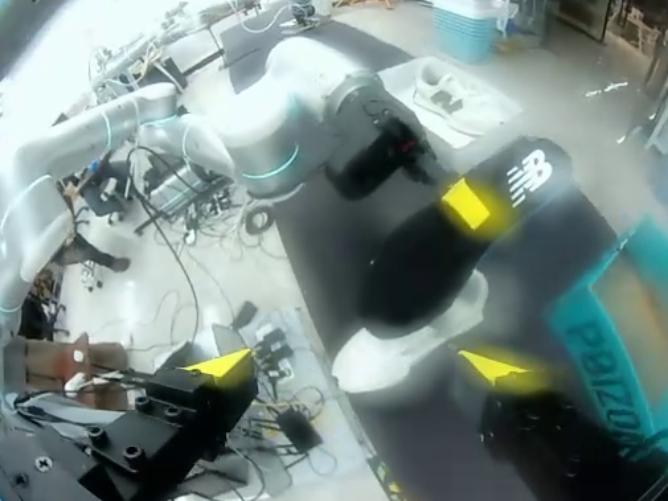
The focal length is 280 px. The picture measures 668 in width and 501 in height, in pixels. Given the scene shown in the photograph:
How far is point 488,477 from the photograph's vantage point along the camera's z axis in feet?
1.004

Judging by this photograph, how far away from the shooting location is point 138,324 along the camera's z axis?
5.397 feet

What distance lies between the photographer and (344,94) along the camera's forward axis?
262 millimetres

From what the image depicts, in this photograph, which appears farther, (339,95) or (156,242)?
(156,242)

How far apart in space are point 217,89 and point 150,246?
2226 millimetres

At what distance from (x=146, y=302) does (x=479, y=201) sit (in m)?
2.180

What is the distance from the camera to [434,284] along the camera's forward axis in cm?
23.4

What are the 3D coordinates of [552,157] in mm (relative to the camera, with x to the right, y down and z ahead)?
(188, -83, 178)

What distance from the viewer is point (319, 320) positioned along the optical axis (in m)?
0.525

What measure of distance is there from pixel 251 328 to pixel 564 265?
1.256m

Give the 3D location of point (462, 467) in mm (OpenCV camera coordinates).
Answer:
(210, 375, 333)

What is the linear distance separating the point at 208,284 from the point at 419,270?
1606 mm

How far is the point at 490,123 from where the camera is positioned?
0.559 meters

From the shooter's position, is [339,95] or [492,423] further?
[339,95]

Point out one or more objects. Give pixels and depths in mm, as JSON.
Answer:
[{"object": "shoe", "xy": [389, 354], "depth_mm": 371}]

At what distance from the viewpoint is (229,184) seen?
1.896 m

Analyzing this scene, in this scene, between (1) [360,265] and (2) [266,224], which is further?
(2) [266,224]

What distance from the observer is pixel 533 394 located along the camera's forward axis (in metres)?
0.056
